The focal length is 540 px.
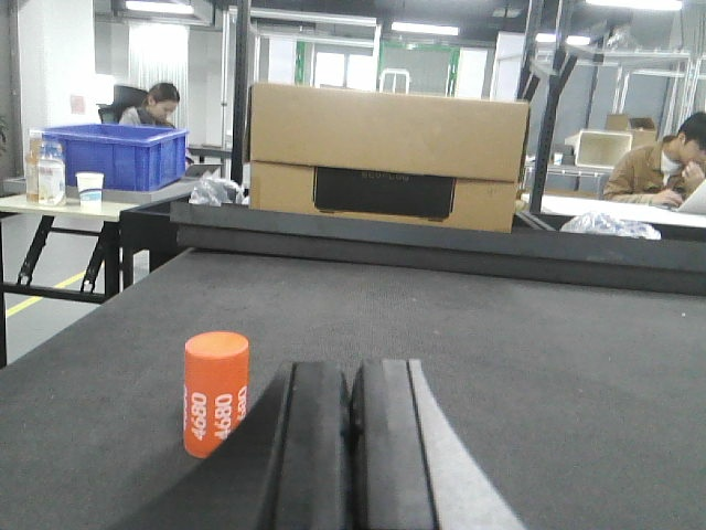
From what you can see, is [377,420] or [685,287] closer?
[377,420]

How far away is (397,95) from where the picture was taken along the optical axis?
3.021 ft

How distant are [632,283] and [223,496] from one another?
3.140 ft

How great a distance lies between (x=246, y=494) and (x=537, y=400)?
1.612 ft

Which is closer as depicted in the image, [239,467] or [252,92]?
[239,467]

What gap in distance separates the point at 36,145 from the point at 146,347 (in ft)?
3.400

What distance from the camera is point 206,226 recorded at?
922 mm

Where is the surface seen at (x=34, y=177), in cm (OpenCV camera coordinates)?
(-76.2, -15.9, 137.7)

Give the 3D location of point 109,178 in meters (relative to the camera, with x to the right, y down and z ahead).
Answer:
(-0.624, -0.170, 1.492)

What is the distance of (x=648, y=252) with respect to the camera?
880 millimetres

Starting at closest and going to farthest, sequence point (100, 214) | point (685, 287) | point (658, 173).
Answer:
point (685, 287) → point (100, 214) → point (658, 173)

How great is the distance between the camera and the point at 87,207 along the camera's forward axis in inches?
54.97

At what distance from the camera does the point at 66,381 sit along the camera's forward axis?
48.3 centimetres

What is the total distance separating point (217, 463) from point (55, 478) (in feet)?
1.131

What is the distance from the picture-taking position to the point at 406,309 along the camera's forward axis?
0.717 metres

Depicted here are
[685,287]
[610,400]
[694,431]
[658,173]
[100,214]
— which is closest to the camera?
[694,431]

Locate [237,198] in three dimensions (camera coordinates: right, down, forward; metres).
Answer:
(-0.262, -0.110, 1.402)

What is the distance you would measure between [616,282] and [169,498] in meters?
0.949

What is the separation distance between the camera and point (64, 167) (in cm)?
139.7

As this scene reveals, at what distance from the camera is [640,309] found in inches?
31.45

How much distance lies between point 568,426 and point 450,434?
0.436 m

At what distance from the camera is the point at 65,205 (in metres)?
1.406

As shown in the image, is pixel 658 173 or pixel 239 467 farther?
pixel 658 173
